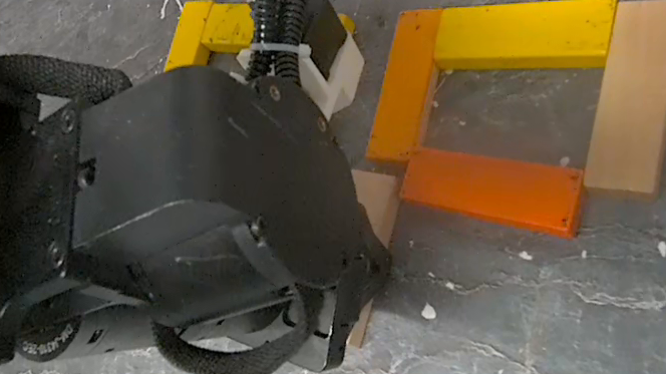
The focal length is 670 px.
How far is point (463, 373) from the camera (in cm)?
33.3
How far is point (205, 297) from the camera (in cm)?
18.5
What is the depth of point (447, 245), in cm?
35.8
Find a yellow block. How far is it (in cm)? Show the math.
Pixel: (550, 35)
Endpoints: (436, 39), (611, 32)
Span in the image = sqrt((611 - 436)^2 + (39 - 32)^2) = 175 px
True span: about 9.0 cm
Distance from the camera = focal length * true span / span in the image = 670 * 9.0 / 175 = 34.5 cm
